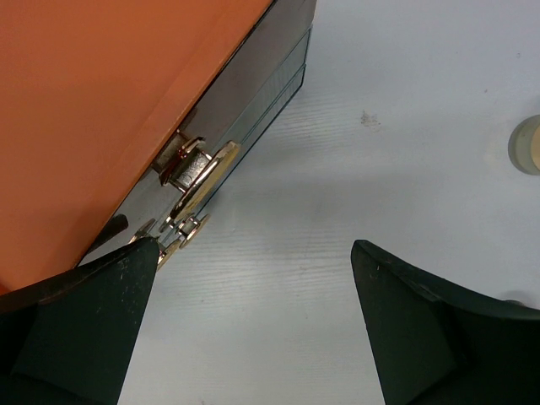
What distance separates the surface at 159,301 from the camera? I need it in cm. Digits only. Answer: 35.9
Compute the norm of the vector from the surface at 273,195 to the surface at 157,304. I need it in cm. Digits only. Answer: 17.6
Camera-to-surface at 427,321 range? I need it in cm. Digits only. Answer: 8.1
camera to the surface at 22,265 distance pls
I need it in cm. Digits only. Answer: 11.1
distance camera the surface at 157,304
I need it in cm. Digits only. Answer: 36.0
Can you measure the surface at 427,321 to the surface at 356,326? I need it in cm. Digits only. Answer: 28.6
